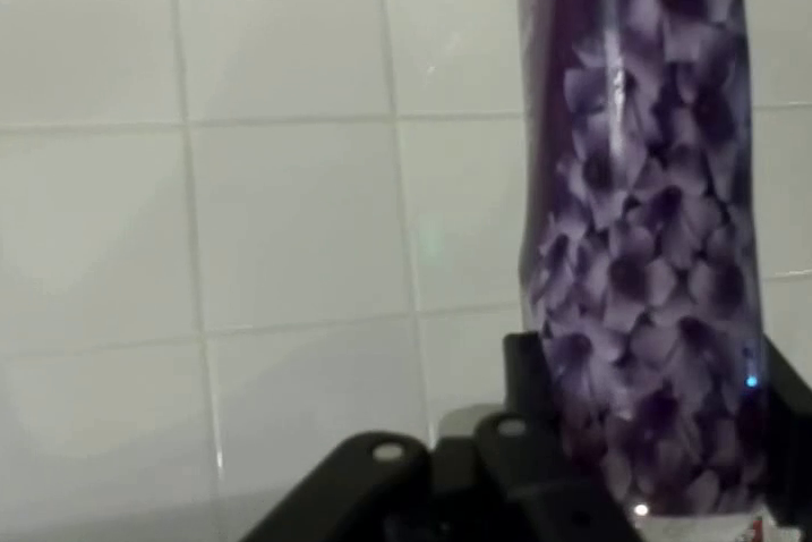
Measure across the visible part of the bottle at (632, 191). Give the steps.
Real size: about 3.7 cm
Endpoints: (529, 197), (751, 185)
Apparent size = sqrt((751 - 529)^2 + (197 - 185)^2) = 222 px
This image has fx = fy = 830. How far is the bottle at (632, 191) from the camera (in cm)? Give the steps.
Depth = focal length * real size / apparent size = 830 * 3.7 / 222 = 13.8 cm
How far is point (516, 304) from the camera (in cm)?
47.3
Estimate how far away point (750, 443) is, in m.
0.136
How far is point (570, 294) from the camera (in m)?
0.140
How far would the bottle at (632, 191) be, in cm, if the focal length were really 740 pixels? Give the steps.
Depth = focal length * real size / apparent size = 740 * 3.7 / 222 = 12.3 cm
